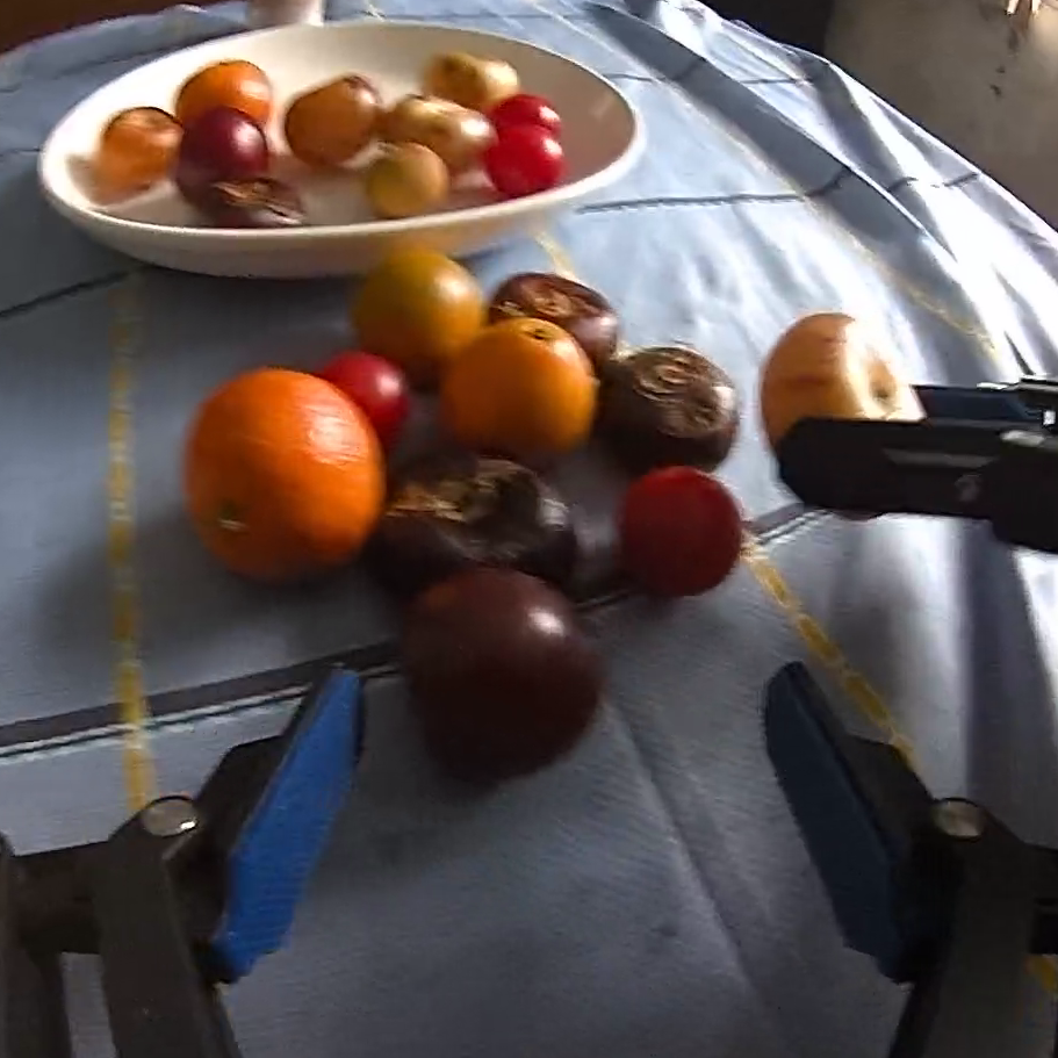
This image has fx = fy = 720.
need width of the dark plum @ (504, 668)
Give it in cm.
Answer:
Roughly 3.4 cm
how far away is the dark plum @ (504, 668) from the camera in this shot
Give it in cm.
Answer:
Roughly 12.1 cm
